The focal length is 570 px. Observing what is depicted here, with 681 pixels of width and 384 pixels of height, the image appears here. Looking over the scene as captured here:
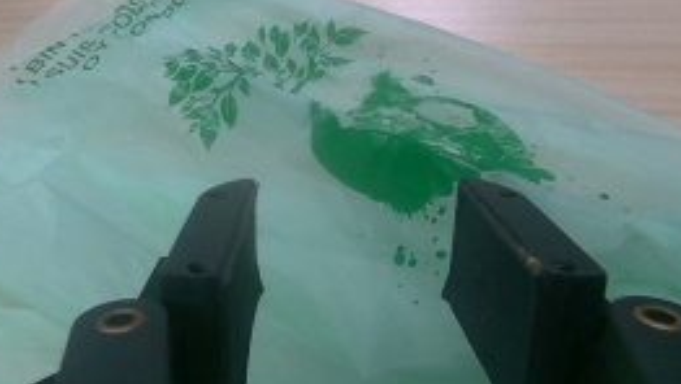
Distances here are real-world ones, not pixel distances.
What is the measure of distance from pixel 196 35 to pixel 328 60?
0.190 feet

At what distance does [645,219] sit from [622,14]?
0.098 m

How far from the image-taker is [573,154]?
0.550ft

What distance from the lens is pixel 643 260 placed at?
0.126 meters

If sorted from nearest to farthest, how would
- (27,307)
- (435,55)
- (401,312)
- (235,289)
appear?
(235,289)
(401,312)
(27,307)
(435,55)

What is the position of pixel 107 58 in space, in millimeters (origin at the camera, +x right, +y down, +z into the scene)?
(-92, -53, 217)

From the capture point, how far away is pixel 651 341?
64 mm

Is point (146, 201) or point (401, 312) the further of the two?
point (146, 201)

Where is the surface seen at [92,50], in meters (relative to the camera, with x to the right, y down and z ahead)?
(-0.101, -0.058, 0.223)

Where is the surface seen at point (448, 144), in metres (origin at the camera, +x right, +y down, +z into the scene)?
(0.030, -0.014, 0.163)

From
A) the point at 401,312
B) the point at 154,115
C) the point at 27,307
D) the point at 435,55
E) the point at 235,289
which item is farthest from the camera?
the point at 435,55

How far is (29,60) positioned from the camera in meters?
0.232

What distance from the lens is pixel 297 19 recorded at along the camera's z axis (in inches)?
8.51

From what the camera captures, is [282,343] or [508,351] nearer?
[508,351]

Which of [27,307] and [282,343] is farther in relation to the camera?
[27,307]

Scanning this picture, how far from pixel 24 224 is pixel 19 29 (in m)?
0.135

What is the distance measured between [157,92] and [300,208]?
6.7 cm

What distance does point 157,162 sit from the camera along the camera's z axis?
0.174 metres

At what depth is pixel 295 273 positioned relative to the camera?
0.461 feet

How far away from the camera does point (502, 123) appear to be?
0.174 meters

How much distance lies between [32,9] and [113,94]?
112 mm

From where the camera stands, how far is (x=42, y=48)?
0.241 m

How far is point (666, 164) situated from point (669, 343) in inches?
4.57
